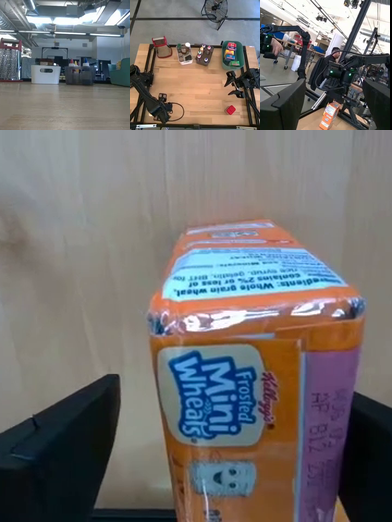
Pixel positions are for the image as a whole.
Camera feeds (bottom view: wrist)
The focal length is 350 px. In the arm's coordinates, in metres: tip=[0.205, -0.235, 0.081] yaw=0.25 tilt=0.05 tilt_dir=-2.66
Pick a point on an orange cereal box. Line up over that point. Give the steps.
Orange cereal box: pixel (253, 349)
Where the gripper would land: (212, 391)
Offset right in the image ≈ 0.006 m
Offset up in the image ≈ 0.031 m
Image right, in the arm's axes = (cos(yaw), sin(yaw)) = (cos(0.25), sin(0.25)) = (0.969, 0.247)
Image up, in the arm's axes = (-sin(yaw), cos(yaw)) = (-0.247, 0.969)
Move = offset right × image right + offset up × image up = 0.006 × (0.969, 0.247) + 0.031 × (-0.247, 0.969) = (-0.002, 0.032) m
New position = tip + move = (0.205, -0.235) + (-0.002, 0.032) = (0.203, -0.203) m
Distance to move = √((-0.002)² + 0.032²) = 0.032 m
Lined up to begin with (within 0.02 m)? 0.032 ≥ 0.02, so no
